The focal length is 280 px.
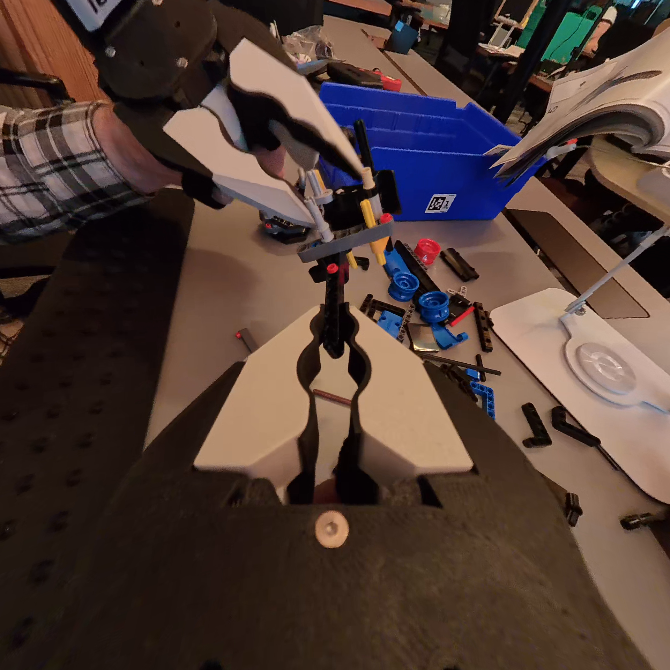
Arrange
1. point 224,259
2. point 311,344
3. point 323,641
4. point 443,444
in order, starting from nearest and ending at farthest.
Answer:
1. point 323,641
2. point 443,444
3. point 311,344
4. point 224,259

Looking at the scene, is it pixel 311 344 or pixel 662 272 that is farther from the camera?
pixel 662 272

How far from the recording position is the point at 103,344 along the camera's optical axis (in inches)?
8.53

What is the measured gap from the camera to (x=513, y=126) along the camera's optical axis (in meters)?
2.23

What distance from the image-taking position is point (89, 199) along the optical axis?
0.755 ft

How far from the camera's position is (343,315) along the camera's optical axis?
13.2 cm

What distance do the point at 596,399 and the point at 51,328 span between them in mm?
498

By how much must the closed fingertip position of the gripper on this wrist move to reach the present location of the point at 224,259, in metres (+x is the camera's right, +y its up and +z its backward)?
(-0.125, 0.070, -0.165)

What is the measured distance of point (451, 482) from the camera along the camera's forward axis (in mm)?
61

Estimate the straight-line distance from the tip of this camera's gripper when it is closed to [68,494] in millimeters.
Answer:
188

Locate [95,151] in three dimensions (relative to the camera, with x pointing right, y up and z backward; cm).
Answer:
(-17.5, 13.5, -20.6)

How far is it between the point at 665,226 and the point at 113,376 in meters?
0.44

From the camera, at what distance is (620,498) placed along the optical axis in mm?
237

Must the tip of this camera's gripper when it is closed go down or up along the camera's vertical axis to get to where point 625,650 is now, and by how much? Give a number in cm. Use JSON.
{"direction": "down", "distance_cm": 6.0}

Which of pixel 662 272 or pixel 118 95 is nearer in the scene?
pixel 118 95

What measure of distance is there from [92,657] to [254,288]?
285 mm

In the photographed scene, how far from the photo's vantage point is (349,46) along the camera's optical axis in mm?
960

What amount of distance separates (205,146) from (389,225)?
0.11m

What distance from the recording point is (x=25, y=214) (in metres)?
0.22

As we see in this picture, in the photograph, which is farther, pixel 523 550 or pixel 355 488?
pixel 355 488

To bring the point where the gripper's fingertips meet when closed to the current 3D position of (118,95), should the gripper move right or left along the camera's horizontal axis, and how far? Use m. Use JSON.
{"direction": "left", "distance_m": 0.121}

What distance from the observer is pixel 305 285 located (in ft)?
1.04

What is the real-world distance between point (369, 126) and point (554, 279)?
387mm

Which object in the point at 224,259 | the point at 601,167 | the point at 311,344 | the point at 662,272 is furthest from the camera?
the point at 662,272

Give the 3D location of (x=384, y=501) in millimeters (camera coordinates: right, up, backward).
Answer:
(10, -34, -57)

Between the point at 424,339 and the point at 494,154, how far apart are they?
10.86 inches

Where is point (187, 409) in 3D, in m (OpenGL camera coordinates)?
(-0.041, -0.020, -0.077)
